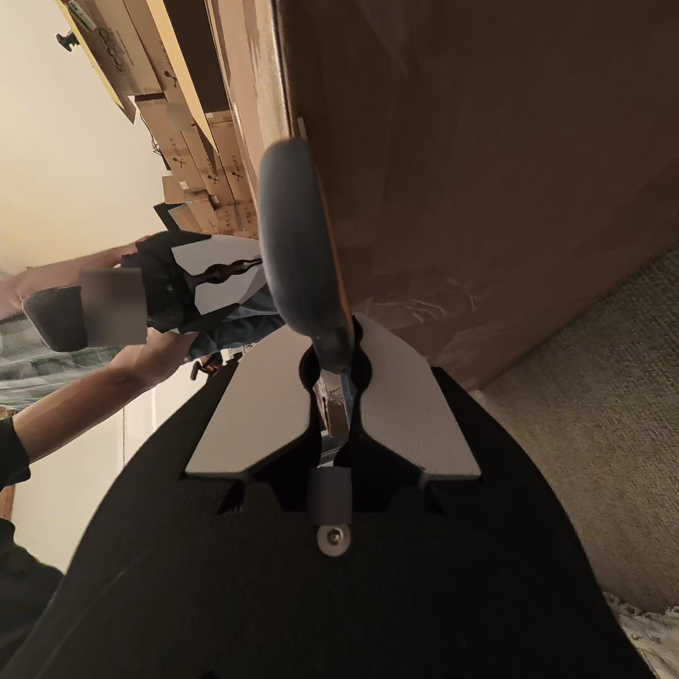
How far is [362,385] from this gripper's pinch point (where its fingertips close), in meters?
0.054

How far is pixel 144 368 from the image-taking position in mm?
454

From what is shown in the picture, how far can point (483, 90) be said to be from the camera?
10.3 cm

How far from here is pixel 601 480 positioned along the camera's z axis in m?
0.442

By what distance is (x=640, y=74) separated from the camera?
0.116m

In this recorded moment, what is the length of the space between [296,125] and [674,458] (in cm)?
52.9

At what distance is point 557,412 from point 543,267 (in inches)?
14.82

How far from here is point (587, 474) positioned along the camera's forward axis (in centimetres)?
46.4

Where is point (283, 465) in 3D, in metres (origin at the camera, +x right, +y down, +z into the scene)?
(-0.013, 0.029, 0.066)

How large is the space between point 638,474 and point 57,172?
385.4 cm

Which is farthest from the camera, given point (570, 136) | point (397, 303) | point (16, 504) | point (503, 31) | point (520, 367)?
point (16, 504)

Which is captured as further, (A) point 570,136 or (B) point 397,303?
(B) point 397,303

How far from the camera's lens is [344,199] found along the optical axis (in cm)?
12.5

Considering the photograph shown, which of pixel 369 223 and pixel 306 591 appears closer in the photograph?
pixel 306 591

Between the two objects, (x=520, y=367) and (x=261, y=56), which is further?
(x=520, y=367)

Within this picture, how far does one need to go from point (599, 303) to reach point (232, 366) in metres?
0.473

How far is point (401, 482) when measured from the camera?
6.5 centimetres

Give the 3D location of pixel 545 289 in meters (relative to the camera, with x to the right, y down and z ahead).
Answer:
(0.198, -0.048, 0.273)

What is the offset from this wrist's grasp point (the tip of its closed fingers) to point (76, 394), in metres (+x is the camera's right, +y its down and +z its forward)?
(-0.401, 0.094, 0.294)

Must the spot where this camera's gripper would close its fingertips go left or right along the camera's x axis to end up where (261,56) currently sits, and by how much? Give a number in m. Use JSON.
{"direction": "left", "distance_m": 0.025}

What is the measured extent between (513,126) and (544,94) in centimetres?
1.3

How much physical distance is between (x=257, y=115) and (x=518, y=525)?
19.2cm

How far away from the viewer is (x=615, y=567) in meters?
0.460

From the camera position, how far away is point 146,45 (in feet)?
5.657

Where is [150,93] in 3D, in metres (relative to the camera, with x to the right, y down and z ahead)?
(-1.285, -1.666, 1.933)

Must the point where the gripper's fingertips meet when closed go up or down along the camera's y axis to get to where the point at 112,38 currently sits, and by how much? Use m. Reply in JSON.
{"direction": "up", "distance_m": 1.740}

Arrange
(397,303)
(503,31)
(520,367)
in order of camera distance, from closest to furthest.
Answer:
(503,31), (397,303), (520,367)
